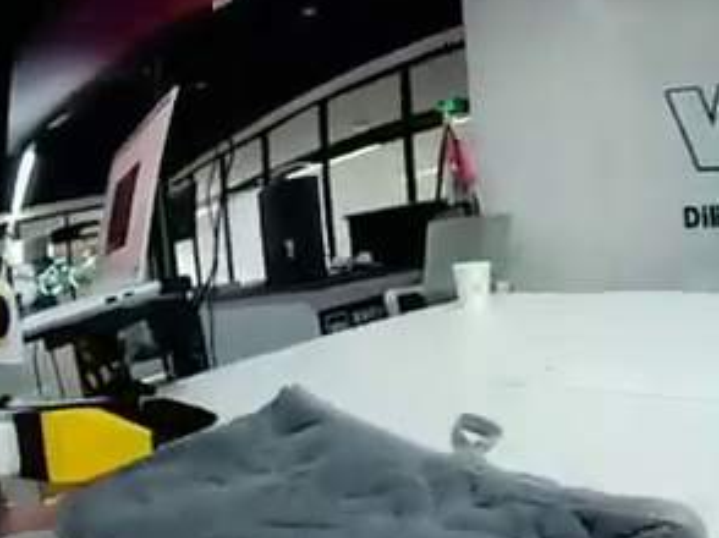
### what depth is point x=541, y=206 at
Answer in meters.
Approximately 2.68 m

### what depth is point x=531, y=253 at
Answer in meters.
Approximately 2.74 m

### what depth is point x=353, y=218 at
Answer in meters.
Approximately 4.08 m

